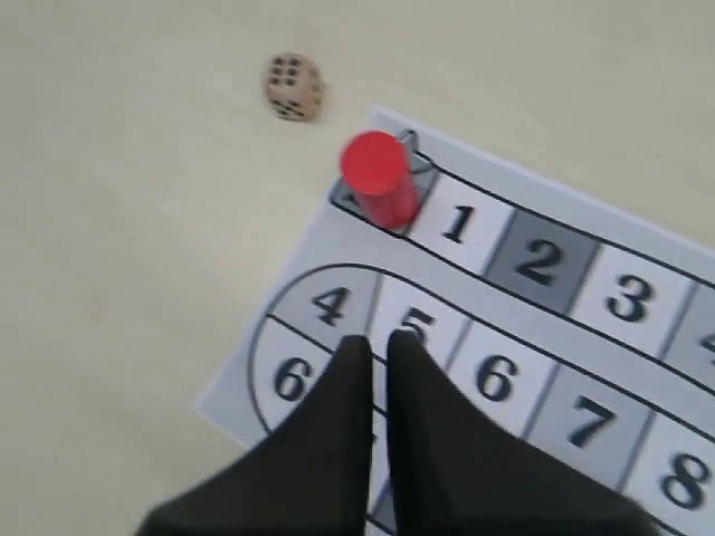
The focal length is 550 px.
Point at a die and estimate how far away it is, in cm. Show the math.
Position in the image: (292, 78)
Opposite edges: (290, 120), (296, 54)
Size in pixels = √((296 - 290)² + (120 - 54)²) = 66 px
Actual size ≈ 3.9 cm
Depth = focal length × actual size / size in pixels = 550 × 3.9 / 66 = 32.5 cm
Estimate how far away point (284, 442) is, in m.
0.074
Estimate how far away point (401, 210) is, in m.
0.296
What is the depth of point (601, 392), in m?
0.272
